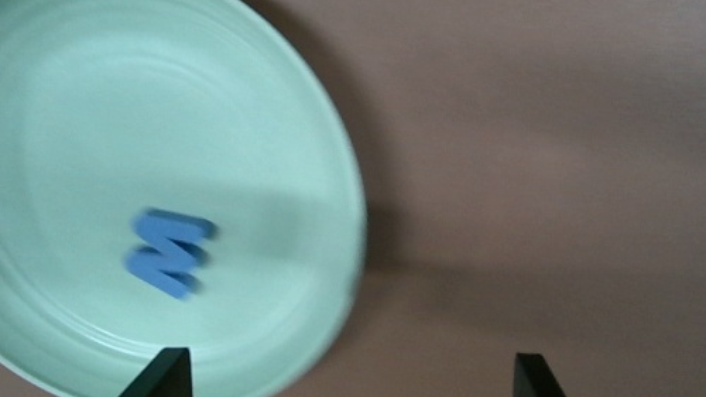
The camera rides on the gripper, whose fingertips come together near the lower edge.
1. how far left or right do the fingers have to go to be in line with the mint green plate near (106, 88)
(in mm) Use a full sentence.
Lining my fingers up with the mint green plate near (106, 88) takes a sideways move of 107 millimeters to the left.
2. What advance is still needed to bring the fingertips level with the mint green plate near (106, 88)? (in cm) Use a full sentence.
The forward distance from the fingertips along the gripper's pointing direction to the mint green plate near (106, 88) is 7.0 centimeters.
